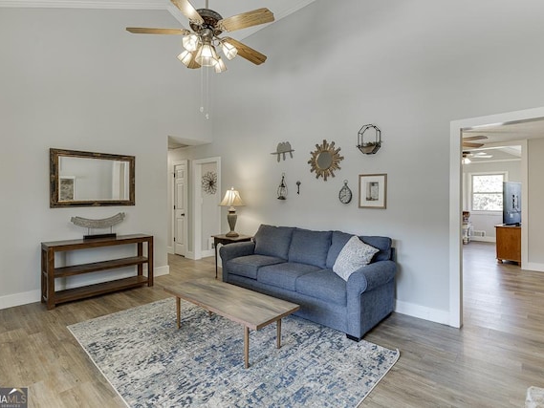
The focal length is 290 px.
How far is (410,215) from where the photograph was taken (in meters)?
3.39

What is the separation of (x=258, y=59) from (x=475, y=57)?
7.19 feet

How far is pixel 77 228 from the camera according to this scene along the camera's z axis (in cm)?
417

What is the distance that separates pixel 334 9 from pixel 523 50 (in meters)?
2.38

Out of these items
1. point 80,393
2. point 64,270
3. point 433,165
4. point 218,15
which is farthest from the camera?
point 64,270

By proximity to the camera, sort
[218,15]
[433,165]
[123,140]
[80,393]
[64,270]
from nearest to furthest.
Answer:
[80,393] → [218,15] → [433,165] → [64,270] → [123,140]

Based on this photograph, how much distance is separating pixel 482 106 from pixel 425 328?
235 cm

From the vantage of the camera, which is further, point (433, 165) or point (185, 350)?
point (433, 165)

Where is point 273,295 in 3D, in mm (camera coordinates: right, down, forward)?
(24, 1106, 3499)

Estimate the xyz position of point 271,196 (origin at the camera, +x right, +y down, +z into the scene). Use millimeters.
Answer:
(-15, -127, 4930)

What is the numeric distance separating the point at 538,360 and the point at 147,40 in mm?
6287

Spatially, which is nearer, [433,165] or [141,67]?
[433,165]

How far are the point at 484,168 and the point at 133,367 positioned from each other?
433 inches

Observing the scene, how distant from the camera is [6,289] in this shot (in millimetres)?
3647

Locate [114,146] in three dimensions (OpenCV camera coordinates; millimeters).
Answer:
(-2436, -884, 4501)

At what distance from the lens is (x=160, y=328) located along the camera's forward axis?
3.04m

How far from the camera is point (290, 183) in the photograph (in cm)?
463

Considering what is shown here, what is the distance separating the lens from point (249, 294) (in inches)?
113

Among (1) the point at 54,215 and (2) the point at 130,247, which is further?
(2) the point at 130,247

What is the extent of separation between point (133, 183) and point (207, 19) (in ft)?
10.1

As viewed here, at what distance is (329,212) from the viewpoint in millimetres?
4127

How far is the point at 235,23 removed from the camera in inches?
96.6

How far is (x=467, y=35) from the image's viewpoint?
296 centimetres
